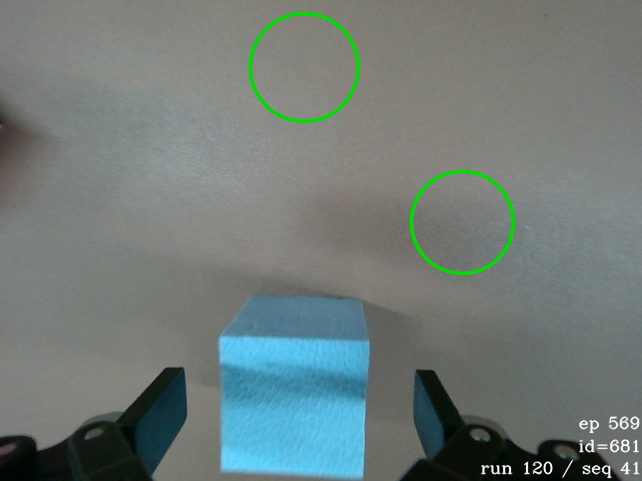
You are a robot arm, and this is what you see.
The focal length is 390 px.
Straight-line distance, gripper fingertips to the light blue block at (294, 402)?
1.0 cm
